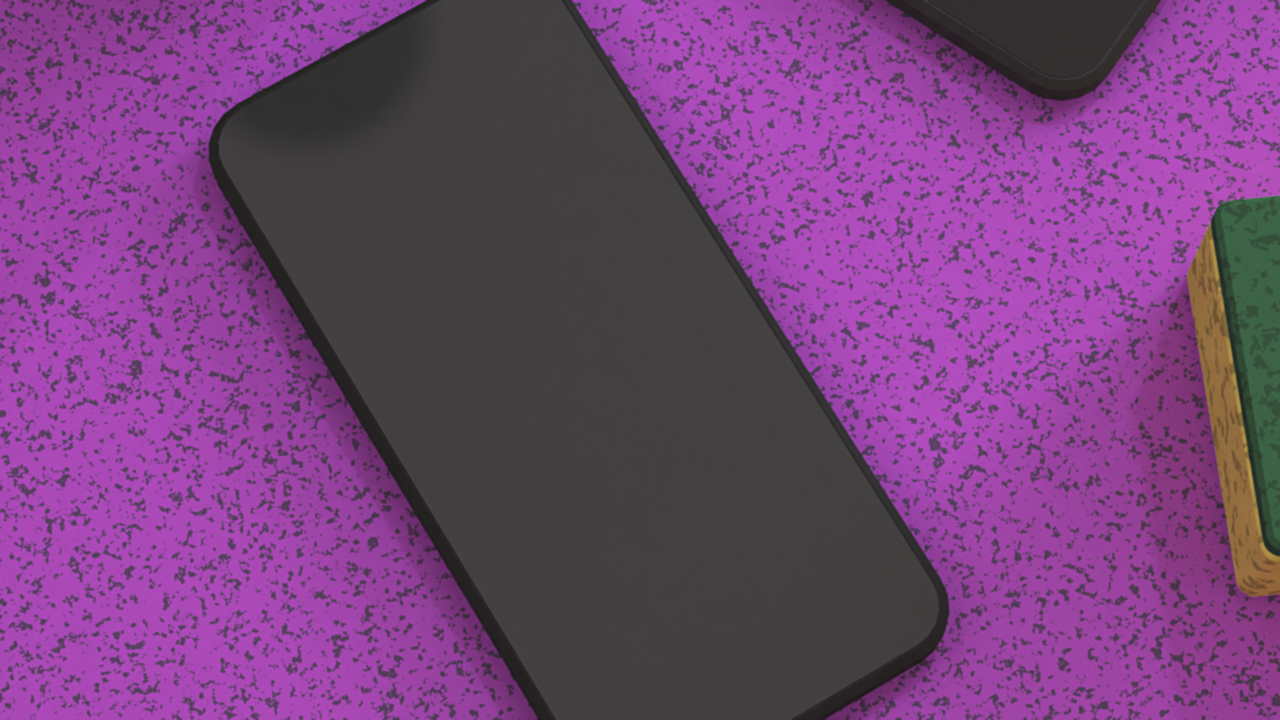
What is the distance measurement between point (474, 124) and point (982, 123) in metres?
0.094

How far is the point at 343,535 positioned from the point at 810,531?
83 millimetres

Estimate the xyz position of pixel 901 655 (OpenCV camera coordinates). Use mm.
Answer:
(46, 52, 676)

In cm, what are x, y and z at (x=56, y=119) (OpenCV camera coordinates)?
(-10.8, -4.4, 71.3)

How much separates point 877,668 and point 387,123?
0.134 m

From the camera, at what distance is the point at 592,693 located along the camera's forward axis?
673 mm

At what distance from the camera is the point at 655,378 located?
2.265 ft

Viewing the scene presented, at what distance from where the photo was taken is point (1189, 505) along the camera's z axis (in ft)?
2.274

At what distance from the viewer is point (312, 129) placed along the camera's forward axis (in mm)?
704

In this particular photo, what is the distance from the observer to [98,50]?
28.22 inches

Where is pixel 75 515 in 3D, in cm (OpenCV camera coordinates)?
(-10.1, 2.8, 69.0)

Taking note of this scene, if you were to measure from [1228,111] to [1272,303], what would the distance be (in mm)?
61

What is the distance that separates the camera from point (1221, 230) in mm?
671

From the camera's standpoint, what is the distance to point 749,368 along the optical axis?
2.268ft

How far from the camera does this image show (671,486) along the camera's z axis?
26.95 inches

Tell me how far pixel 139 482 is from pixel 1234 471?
0.194 metres

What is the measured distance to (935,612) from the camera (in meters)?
0.678

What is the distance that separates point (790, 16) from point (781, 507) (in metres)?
0.097
